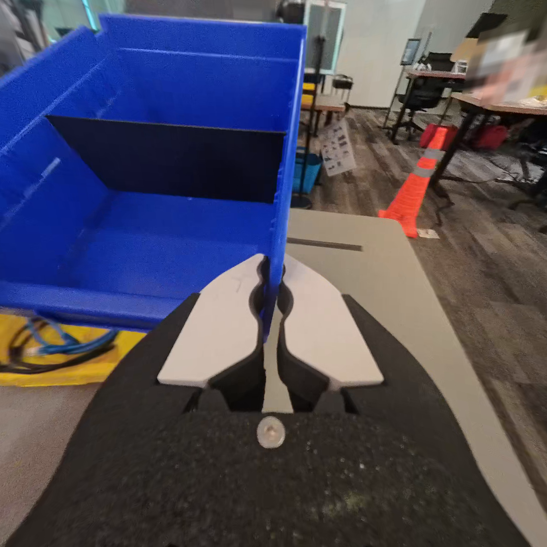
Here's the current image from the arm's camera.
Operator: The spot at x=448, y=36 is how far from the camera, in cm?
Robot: It's about 457.0 centimeters away.
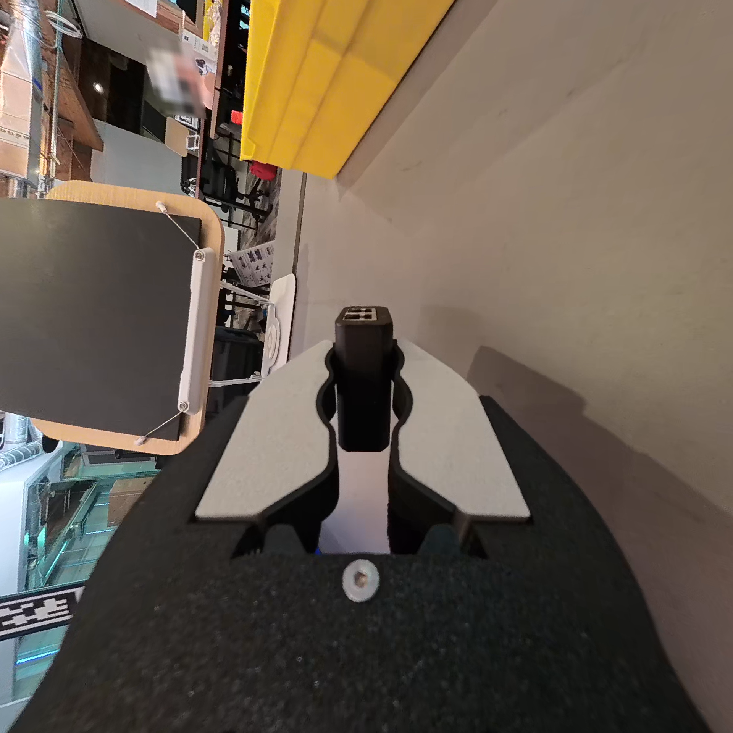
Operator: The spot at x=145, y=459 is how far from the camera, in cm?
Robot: It's about 169.2 centimeters away.
